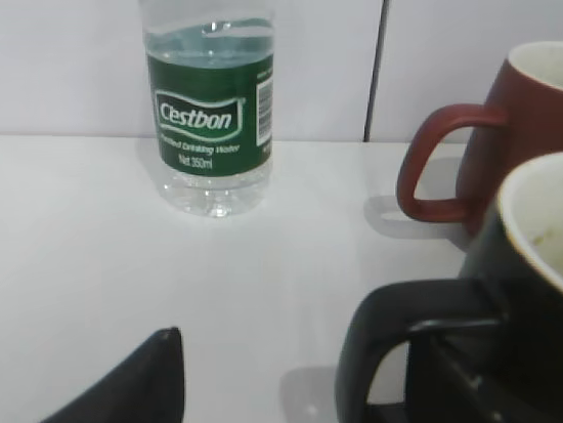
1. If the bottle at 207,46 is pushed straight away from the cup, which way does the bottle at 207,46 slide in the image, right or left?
Left
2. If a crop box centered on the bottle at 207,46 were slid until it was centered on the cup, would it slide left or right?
Right
